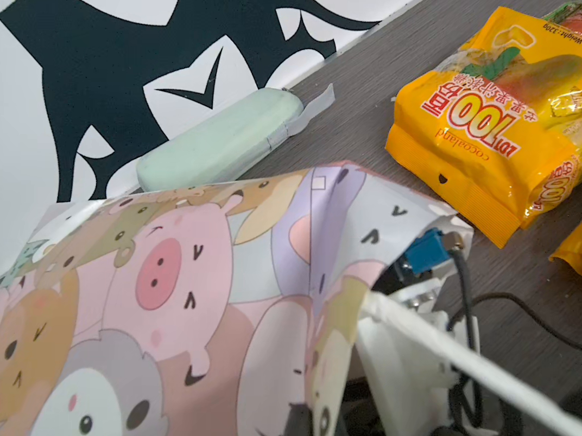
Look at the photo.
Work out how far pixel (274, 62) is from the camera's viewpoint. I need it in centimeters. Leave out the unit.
45.3
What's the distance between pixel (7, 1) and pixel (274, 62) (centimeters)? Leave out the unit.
25.6
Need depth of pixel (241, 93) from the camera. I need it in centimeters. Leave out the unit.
45.6
